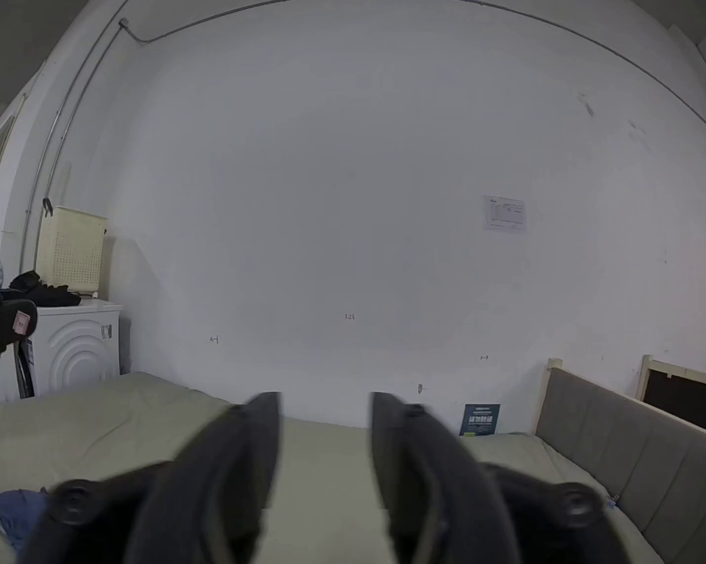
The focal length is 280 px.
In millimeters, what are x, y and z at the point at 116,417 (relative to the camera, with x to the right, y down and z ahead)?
(-830, 499, 678)

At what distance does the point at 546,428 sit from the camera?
0.898 metres

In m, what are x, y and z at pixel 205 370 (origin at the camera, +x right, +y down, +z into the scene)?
(-0.725, 0.447, 1.217)

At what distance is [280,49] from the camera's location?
51.13 inches

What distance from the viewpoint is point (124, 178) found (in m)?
1.340

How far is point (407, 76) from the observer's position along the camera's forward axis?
48.24 inches

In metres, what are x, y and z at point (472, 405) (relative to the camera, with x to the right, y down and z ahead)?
(0.542, 0.550, 1.113)

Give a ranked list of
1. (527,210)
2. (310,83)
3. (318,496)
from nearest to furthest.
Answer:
(318,496)
(527,210)
(310,83)

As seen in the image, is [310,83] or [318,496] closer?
[318,496]

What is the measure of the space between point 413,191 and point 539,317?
818 mm

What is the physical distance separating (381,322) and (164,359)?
1.161m

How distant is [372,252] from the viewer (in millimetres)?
1189

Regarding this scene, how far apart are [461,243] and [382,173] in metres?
0.471

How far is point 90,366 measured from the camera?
3.054ft

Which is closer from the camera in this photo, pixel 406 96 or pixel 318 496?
pixel 318 496

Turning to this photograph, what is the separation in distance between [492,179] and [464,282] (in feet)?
1.686

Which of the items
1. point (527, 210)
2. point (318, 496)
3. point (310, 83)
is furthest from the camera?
point (310, 83)

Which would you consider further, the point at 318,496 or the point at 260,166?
the point at 260,166

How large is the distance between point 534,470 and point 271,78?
218.3 centimetres

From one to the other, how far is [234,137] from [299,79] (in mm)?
493

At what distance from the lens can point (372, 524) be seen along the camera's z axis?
513mm

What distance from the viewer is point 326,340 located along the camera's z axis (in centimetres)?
118.0

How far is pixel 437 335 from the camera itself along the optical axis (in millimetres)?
1148
